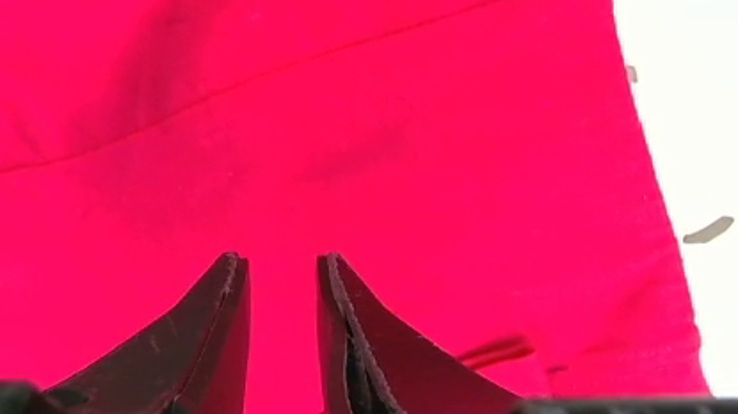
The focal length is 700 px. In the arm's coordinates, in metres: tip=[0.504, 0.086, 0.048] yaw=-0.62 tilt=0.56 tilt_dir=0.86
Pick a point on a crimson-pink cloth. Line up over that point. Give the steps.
Crimson-pink cloth: at (72, 22)
Going straight down, the gripper lands at: (274, 214)
Offset right in the image ~ -0.045 m
Offset up in the image ~ 0.049 m
Image right, in the arm's axes = (cos(yaw), sin(yaw)) = (cos(-0.62), sin(-0.62)) = (0.814, -0.581)
Image up, in the arm's axes = (-sin(yaw), cos(yaw)) = (0.581, 0.814)
Move = offset right * image right + offset up * image up = -0.045 * (0.814, -0.581) + 0.049 * (0.581, 0.814) = (-0.008, 0.066) m
Target = tip + move = (0.504, 0.086) + (-0.008, 0.066) = (0.496, 0.152) m
Distance to move = sqrt((-0.008)**2 + 0.066**2) = 0.066 m
Lined up before the move (within 0.02 m)? 0.066 >= 0.02, so no
